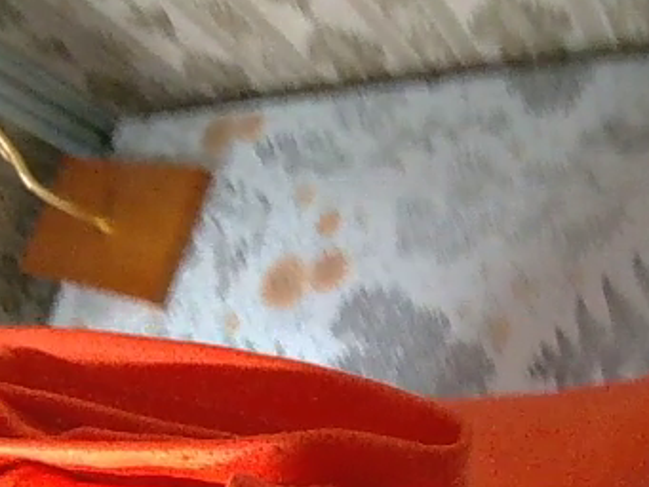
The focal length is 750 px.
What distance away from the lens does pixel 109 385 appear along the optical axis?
11.3 centimetres

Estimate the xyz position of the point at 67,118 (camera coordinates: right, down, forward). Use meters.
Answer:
(-0.255, -0.123, 0.787)

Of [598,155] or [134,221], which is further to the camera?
[134,221]

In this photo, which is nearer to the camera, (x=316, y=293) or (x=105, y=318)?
(x=316, y=293)

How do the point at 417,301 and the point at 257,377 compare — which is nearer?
the point at 257,377

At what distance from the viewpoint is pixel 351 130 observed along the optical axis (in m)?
0.56

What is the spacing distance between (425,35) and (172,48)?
22.8 cm

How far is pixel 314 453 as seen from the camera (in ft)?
0.28

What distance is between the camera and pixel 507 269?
434mm

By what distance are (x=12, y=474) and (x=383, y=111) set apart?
466mm

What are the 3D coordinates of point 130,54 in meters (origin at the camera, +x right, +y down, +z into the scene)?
(-0.162, -0.158, 0.664)

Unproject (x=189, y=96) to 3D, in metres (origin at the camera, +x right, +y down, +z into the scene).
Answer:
(-0.121, -0.133, 0.709)

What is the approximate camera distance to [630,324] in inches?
14.74

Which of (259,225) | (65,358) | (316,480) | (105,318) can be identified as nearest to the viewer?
(316,480)

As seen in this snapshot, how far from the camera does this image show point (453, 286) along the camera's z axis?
0.45 meters

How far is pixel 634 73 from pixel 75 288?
0.51 m

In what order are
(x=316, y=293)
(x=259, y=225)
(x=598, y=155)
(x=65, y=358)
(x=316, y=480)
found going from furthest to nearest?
1. (x=259, y=225)
2. (x=316, y=293)
3. (x=598, y=155)
4. (x=65, y=358)
5. (x=316, y=480)

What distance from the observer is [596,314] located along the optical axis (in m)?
0.39

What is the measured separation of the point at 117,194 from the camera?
69.5 cm

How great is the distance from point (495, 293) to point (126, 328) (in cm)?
33.6

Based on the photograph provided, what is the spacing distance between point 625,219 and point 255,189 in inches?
11.78

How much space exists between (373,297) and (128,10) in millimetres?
299

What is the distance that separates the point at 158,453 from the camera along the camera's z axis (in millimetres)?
94
